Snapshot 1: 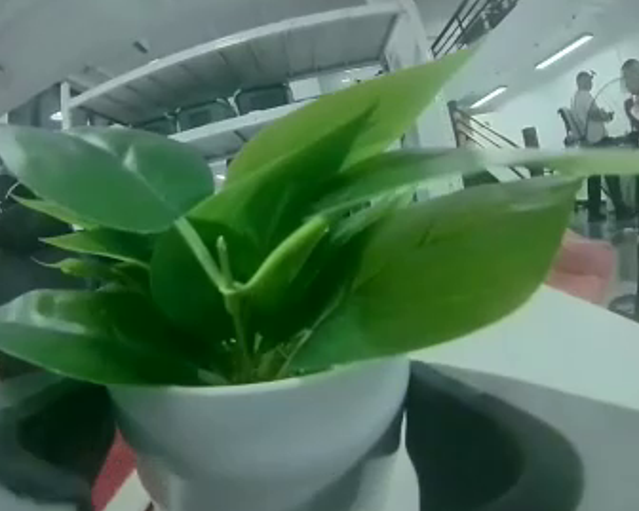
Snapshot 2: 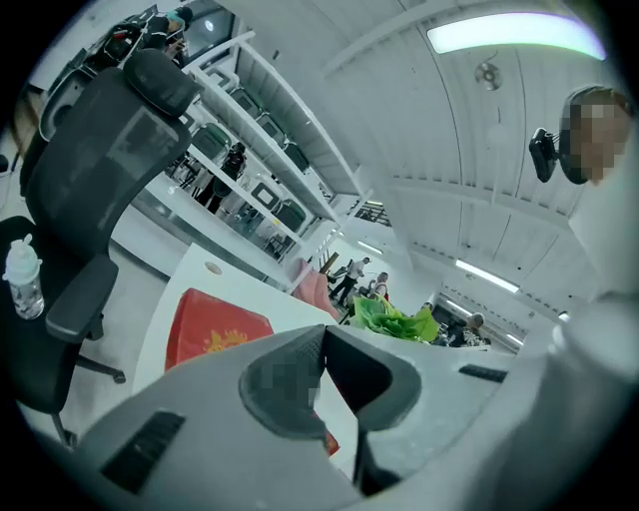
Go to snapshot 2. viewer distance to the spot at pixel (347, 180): 1.5 metres
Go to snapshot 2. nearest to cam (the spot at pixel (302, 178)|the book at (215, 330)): the book at (215, 330)
